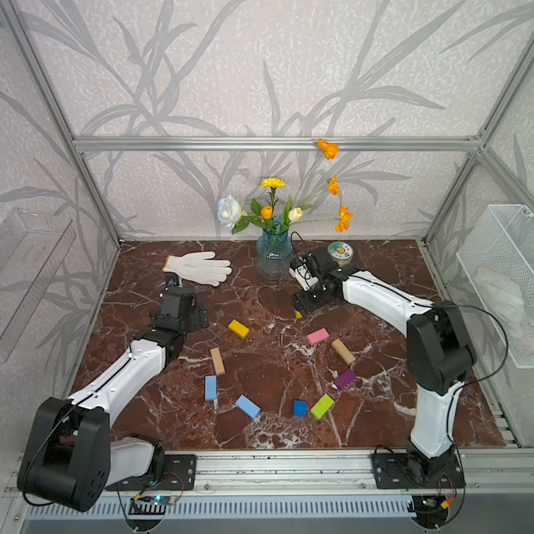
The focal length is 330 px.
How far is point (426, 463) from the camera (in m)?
0.646
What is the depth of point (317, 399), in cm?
85.6
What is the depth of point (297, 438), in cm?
80.4
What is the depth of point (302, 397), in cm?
86.9
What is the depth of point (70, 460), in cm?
41.2
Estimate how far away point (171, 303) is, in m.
0.696
